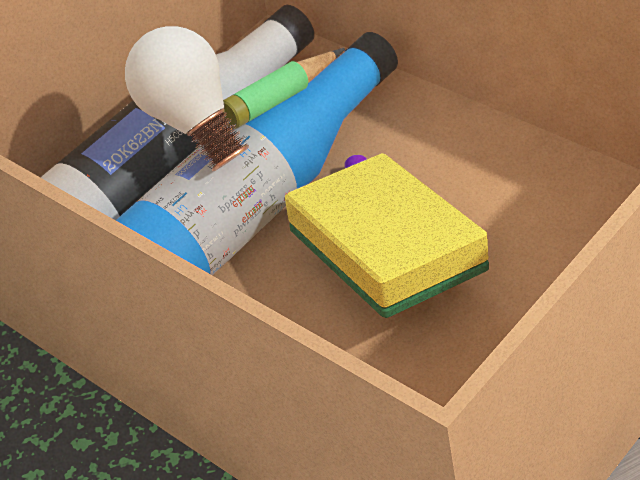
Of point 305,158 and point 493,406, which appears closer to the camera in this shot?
point 493,406

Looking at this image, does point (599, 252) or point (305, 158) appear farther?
point (305, 158)

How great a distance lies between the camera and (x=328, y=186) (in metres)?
0.770

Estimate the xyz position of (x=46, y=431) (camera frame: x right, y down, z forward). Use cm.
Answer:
(-14.8, 10.4, 74.3)

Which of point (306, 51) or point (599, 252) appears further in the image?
point (306, 51)

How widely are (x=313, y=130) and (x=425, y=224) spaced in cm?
10.9

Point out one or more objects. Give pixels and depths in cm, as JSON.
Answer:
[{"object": "sponge", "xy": [387, 234], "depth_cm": 72.6}, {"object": "marker", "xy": [275, 88], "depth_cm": 78.6}]

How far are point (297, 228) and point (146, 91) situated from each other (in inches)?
4.48

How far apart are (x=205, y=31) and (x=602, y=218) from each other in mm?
301

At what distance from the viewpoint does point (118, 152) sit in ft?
2.612

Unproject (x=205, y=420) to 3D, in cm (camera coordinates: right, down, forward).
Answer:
(-5.6, 8.9, 67.5)

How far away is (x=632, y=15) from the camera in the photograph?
72.4cm

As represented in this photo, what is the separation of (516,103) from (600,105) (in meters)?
0.065

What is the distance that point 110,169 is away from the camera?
0.790 meters

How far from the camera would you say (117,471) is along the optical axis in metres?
0.718

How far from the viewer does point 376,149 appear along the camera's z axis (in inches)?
33.39

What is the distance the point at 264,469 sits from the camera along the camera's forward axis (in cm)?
66.4

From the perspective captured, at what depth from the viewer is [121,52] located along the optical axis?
862mm
